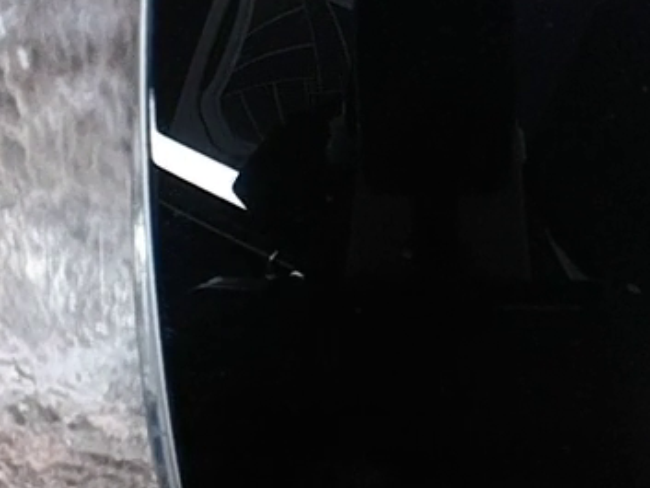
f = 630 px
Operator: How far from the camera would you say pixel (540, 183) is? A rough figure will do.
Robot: 3 inches
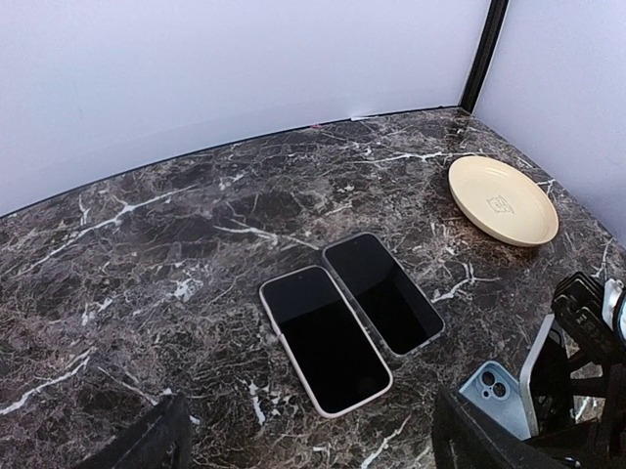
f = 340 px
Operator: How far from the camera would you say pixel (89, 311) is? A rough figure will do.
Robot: 12 inches
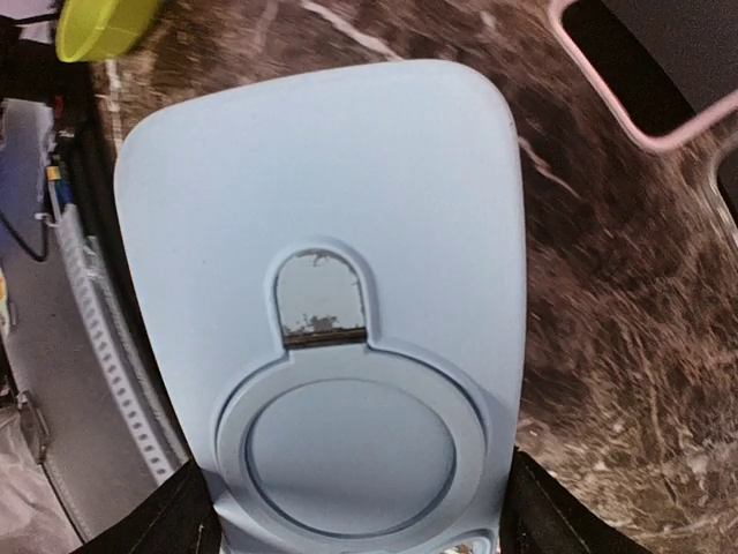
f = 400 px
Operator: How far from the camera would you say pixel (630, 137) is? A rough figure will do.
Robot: 5 inches
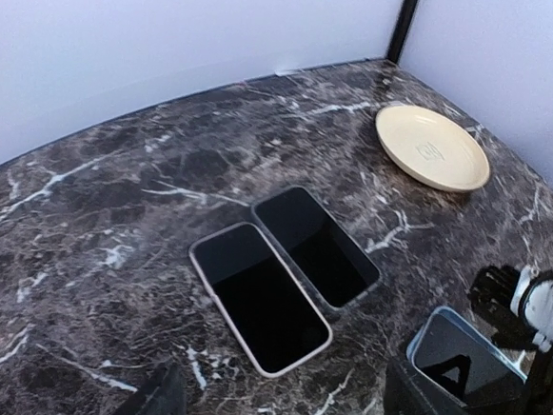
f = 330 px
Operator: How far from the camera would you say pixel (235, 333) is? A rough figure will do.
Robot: 10 inches
